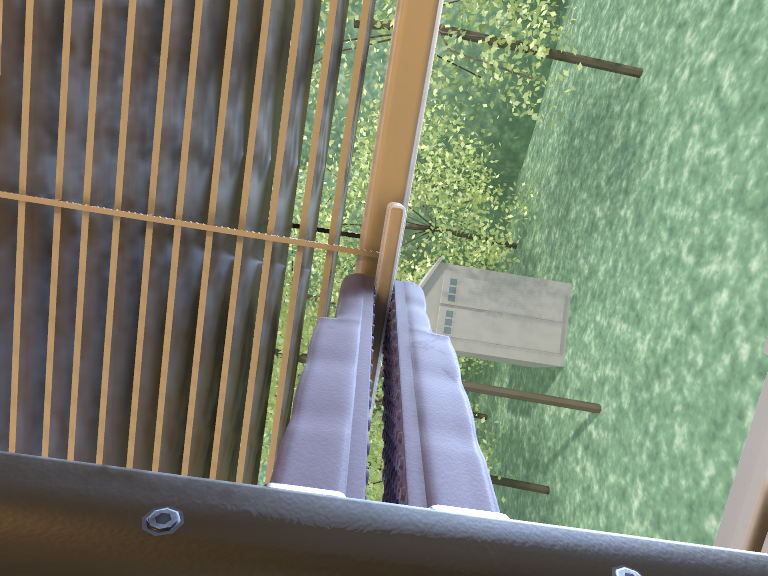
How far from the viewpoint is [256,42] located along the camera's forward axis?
228 mm

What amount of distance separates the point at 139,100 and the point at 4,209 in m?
0.07

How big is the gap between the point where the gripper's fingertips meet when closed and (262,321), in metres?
0.04

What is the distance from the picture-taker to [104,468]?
0.07 meters

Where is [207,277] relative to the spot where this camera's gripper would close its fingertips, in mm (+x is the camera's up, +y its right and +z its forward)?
(11, -65, 3)

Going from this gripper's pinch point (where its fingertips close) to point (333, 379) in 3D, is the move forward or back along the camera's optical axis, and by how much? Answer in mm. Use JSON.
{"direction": "back", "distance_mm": 81}

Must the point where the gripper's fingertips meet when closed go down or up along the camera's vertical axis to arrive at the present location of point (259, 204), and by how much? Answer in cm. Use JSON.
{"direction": "up", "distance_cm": 4.1}

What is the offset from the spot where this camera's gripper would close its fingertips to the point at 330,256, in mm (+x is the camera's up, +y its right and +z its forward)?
(19, -18, 2)

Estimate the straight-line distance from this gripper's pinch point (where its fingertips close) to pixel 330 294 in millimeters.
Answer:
44

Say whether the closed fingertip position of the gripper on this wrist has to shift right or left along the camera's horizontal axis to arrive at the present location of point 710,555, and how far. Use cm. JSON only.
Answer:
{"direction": "right", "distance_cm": 4.7}

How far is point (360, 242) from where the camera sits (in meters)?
0.21

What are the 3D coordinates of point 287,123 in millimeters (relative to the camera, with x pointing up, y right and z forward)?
(58, -34, 199)

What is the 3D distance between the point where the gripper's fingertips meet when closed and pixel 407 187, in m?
0.04

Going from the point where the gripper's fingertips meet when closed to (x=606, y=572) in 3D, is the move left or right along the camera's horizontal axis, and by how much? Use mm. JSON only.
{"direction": "right", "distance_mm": 30}

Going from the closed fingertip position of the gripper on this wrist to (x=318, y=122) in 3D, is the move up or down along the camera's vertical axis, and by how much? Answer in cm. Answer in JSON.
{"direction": "up", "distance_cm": 6.7}

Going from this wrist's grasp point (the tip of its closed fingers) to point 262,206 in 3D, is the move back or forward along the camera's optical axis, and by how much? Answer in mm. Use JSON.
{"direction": "forward", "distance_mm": 28}

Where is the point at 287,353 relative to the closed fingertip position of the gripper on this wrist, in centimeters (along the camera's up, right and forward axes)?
(-1.8, -3.6, 1.0)

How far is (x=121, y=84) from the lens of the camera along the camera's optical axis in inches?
8.40

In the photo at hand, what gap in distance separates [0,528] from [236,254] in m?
0.15

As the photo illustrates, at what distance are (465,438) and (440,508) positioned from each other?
2.5 cm
